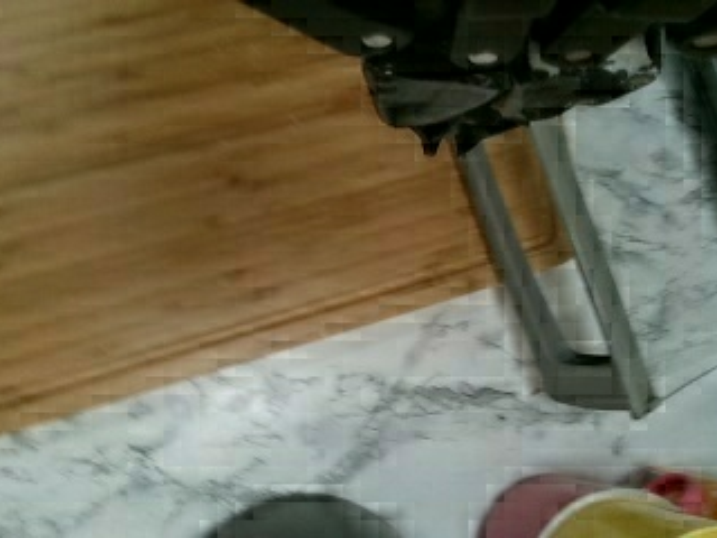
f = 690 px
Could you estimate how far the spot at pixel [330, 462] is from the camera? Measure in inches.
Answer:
Estimated at 16.7 inches.
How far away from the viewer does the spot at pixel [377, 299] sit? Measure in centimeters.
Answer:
It's roughly 42.5 centimeters from the lens.
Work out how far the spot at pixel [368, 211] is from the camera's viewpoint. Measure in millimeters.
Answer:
Its depth is about 431 millimeters.
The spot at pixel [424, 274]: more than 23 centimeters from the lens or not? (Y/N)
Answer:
Y
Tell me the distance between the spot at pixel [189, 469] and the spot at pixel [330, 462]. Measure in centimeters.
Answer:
Roughly 8.5 centimeters in a straight line.
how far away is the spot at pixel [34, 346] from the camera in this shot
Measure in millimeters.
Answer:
It's 384 millimeters away.
